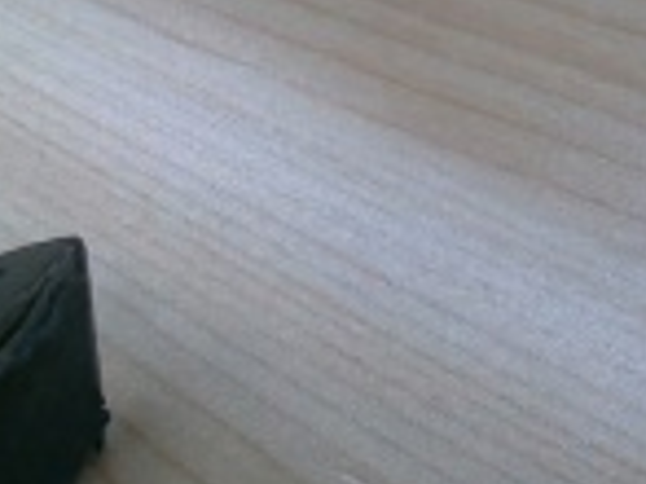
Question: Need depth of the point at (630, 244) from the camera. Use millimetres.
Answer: approximately 113 mm

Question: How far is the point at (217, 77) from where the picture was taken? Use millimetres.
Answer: approximately 128 mm

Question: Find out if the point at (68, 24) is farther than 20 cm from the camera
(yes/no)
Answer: no

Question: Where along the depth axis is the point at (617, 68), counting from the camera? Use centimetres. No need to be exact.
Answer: approximately 12 cm

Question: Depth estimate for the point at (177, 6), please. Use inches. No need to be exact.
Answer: approximately 5 in

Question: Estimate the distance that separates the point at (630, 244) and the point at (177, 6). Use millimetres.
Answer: approximately 69 mm

